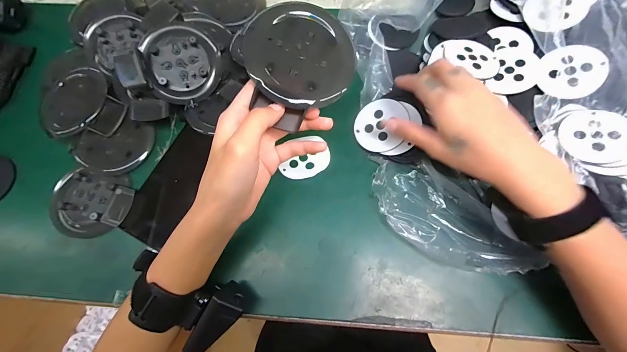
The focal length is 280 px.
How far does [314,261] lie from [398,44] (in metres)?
0.297

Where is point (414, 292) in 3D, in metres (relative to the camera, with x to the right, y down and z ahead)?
(0.104, 0.120, 0.287)

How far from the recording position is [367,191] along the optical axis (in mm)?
316

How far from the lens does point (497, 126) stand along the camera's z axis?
22.5 centimetres

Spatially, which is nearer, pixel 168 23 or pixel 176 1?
pixel 168 23

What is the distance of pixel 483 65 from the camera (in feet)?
1.029

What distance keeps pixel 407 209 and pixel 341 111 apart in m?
0.138

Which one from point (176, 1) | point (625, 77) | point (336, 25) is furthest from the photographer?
point (176, 1)

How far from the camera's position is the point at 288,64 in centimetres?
22.3

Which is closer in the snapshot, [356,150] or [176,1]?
[356,150]

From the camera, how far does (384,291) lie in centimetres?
28.9

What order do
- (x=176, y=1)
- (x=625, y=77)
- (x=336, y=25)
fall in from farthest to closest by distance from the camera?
(x=176, y=1) → (x=625, y=77) → (x=336, y=25)

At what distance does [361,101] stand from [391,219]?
5.80 inches

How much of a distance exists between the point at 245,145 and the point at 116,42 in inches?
11.66

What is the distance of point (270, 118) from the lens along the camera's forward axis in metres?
0.212

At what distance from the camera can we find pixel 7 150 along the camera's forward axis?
35.7 centimetres

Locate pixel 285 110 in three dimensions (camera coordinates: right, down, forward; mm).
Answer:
(-23, -53, 227)

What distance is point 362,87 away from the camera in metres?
0.344

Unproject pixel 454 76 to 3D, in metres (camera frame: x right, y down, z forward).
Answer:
(0.123, -0.087, 0.244)

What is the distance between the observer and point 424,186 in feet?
0.998

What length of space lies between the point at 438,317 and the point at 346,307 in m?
0.091

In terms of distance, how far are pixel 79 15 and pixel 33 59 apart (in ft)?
0.304
